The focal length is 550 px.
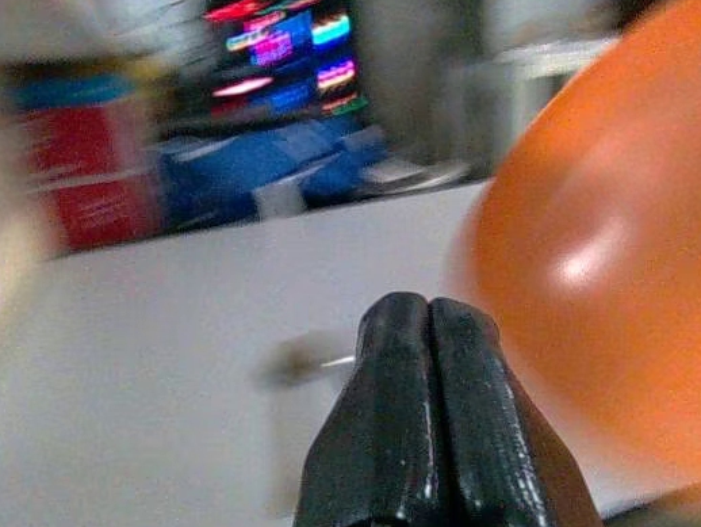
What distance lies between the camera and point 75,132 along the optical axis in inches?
33.37

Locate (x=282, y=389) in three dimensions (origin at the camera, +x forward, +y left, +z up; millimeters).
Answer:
(429, 53, -98)

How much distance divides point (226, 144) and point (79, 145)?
0.709 ft

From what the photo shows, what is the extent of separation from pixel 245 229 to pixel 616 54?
68.2 cm

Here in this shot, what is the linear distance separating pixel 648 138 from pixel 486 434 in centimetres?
23.3

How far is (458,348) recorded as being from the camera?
3.01 inches

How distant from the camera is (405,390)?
0.07 metres

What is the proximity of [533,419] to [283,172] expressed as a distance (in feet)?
2.86

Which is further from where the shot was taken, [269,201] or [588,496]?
[269,201]

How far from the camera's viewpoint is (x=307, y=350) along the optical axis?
0.48m

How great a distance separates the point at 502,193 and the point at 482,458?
0.23 meters

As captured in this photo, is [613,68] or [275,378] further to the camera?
[275,378]

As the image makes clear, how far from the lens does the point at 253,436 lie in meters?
0.38

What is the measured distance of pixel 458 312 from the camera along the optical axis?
8.7 centimetres

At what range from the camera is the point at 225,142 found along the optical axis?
921 millimetres

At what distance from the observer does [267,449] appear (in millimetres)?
367

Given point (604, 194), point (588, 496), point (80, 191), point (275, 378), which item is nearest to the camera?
point (588, 496)

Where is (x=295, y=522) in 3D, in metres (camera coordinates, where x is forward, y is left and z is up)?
(0.062, 0.006, -0.030)

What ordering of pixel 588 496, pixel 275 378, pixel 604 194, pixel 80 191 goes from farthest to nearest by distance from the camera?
pixel 80 191, pixel 275 378, pixel 604 194, pixel 588 496

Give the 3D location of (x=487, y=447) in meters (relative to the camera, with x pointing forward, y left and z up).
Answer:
(0.060, -0.015, -0.021)

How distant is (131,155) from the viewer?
2.871 feet

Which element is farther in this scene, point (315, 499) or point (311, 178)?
point (311, 178)

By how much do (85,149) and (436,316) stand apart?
0.89 meters
